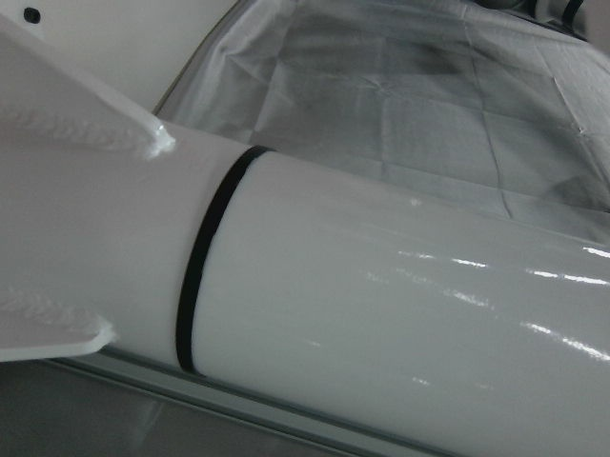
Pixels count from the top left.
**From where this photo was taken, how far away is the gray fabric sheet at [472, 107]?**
76.4 cm

